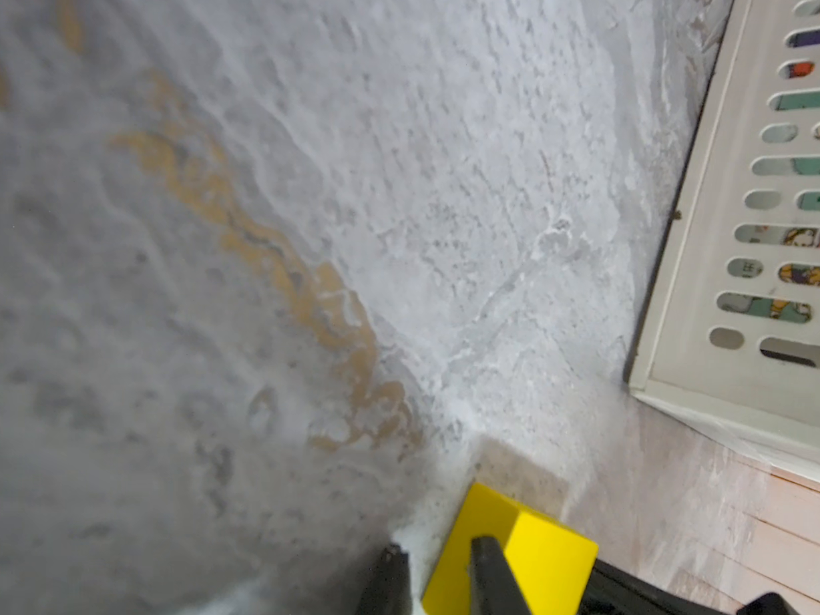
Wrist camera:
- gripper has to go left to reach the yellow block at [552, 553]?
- No.
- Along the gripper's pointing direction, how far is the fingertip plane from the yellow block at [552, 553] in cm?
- ~1.5 cm.
